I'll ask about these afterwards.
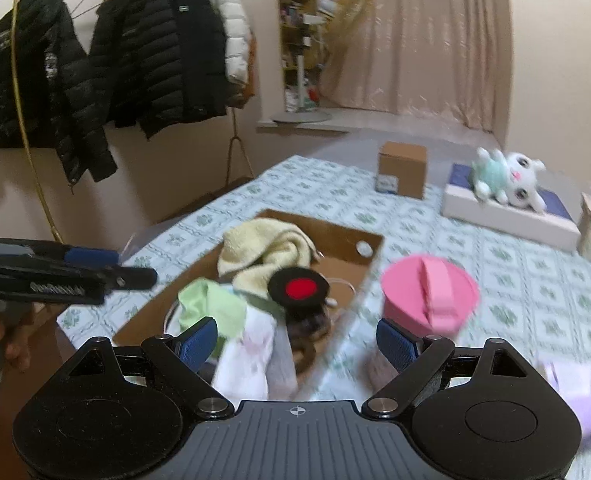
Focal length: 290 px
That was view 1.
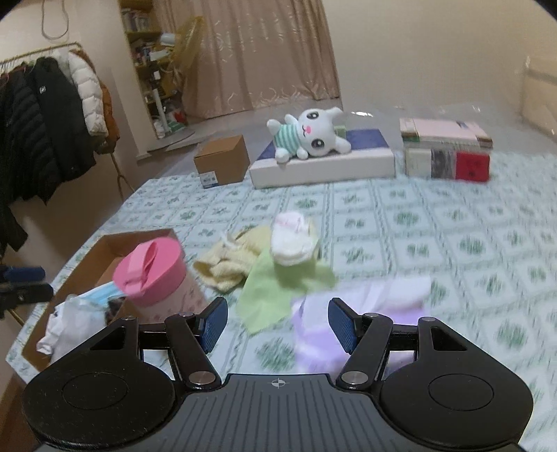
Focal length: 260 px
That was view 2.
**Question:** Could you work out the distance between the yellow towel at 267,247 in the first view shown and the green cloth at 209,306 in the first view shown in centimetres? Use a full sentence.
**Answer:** Taking depth into account, the yellow towel at 267,247 in the first view shown and the green cloth at 209,306 in the first view shown are 14.2 centimeters apart.

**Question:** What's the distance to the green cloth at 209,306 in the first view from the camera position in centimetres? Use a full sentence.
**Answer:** Along the camera's viewing axis, the green cloth at 209,306 in the first view is 28.4 centimeters out.

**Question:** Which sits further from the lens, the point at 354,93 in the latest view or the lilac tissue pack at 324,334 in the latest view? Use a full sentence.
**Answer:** Comparing how far the lilac tissue pack at 324,334 in the latest view and the point at 354,93 in the latest view are from the camera, the farther is the point at 354,93 in the latest view.

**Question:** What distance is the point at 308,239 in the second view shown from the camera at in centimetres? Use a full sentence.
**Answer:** The photo places the point at 308,239 in the second view shown at a depth of 34.2 centimeters.

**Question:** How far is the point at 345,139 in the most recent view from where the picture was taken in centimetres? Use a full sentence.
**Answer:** Relative to the camera, the point at 345,139 in the most recent view sits at a depth of 62.6 centimeters.

